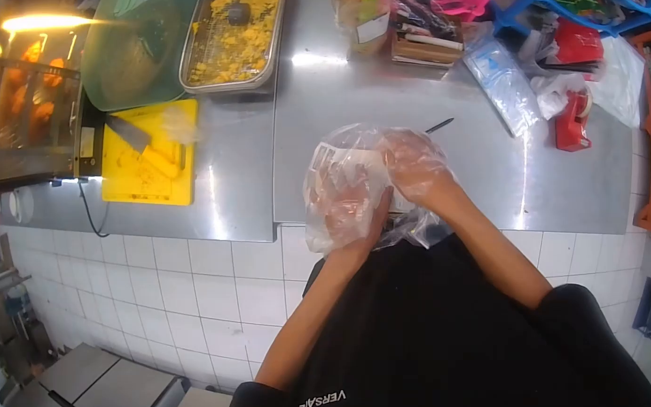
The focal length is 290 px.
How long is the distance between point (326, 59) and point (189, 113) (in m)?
0.33

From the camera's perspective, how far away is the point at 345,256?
42.6 centimetres

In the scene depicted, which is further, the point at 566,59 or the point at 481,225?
the point at 566,59

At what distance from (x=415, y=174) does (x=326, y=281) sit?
0.658 feet

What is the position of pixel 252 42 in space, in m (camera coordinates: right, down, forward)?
(-0.166, -0.349, 0.542)

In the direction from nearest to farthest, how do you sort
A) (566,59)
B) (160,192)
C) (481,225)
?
(481,225)
(566,59)
(160,192)

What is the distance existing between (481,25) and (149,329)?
242.9 cm

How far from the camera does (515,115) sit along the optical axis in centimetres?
51.0

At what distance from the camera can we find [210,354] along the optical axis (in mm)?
1657

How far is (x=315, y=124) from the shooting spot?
0.63 metres

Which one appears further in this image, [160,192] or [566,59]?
[160,192]

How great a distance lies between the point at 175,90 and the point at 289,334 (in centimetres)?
57.6

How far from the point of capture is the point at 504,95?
1.656ft

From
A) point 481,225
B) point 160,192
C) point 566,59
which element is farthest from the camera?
point 160,192

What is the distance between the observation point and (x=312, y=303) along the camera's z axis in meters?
0.41

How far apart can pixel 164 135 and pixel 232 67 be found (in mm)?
230

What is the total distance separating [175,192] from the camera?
2.087 ft

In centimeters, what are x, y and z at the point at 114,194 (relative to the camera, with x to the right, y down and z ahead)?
(-60.6, -3.9, 65.9)

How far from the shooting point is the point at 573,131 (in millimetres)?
454

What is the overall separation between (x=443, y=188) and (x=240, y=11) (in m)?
0.53

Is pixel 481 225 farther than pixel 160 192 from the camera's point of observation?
No

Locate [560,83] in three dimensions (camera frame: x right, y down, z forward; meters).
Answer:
(0.499, -0.282, 0.432)

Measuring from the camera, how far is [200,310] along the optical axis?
1620 millimetres
